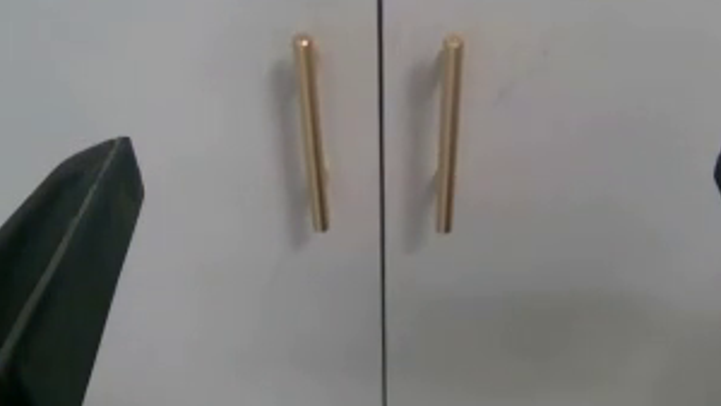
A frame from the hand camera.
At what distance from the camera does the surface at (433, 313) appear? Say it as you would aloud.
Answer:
five hundred eighty-six millimetres
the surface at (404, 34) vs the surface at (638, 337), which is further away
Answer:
the surface at (638, 337)
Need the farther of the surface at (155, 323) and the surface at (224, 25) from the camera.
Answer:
the surface at (155, 323)
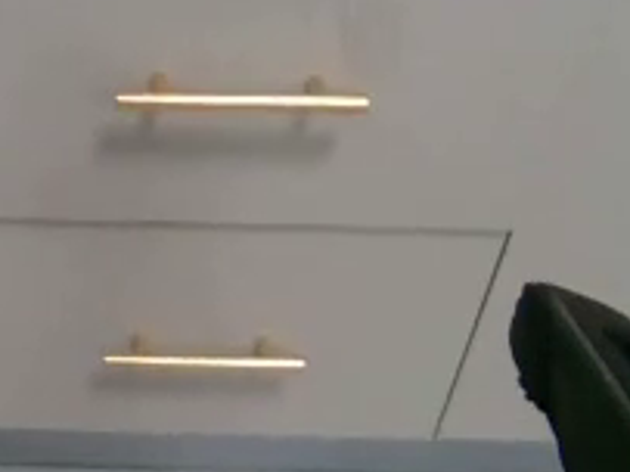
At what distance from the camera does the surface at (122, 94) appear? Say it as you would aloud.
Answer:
six hundred millimetres
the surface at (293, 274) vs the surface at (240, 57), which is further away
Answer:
the surface at (293, 274)
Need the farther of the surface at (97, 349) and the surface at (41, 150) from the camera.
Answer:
the surface at (97, 349)
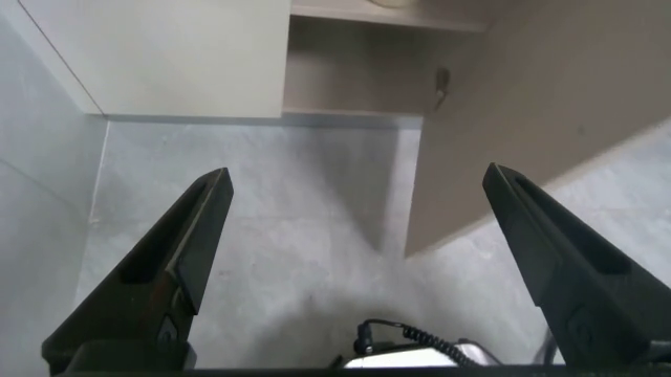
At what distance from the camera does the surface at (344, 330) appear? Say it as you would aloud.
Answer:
seven hundred seventy-three millimetres
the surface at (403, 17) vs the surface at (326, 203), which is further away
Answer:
the surface at (326, 203)
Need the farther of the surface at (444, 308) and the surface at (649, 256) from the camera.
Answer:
the surface at (649, 256)
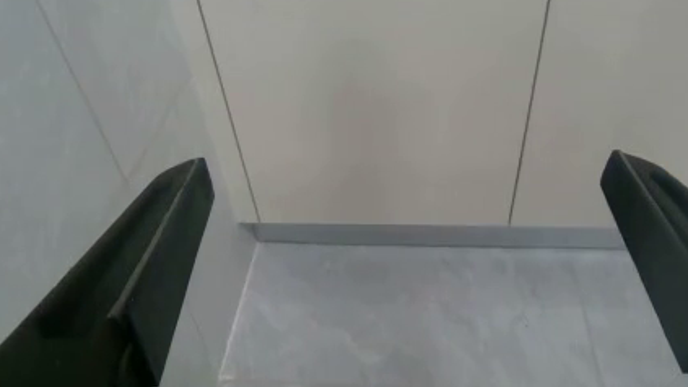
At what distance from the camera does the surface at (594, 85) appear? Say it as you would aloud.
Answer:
six hundred twenty-six millimetres
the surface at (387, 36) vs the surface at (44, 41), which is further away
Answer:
the surface at (387, 36)
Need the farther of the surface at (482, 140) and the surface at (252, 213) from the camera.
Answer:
the surface at (252, 213)
